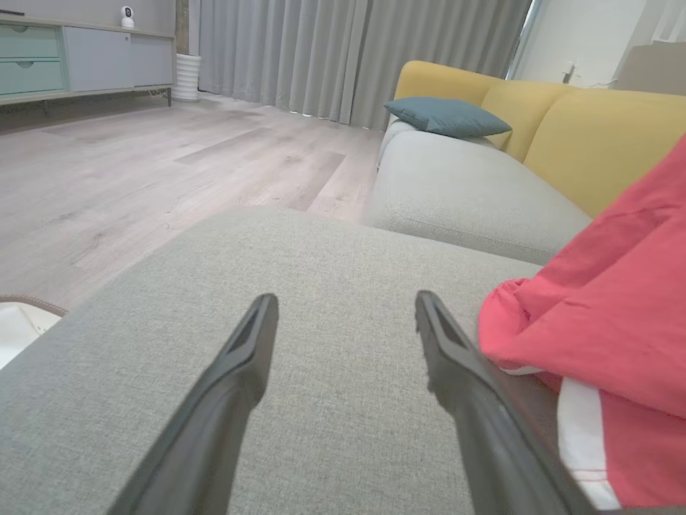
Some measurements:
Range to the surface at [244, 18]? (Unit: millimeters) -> 3420 mm.
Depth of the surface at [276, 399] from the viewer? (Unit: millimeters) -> 227 mm.
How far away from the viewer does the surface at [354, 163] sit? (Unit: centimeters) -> 234 cm.
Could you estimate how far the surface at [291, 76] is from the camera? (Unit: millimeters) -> 3584 mm.
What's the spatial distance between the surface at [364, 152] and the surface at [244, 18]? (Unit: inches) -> 80 in.
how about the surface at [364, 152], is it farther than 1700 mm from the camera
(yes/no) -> Yes.
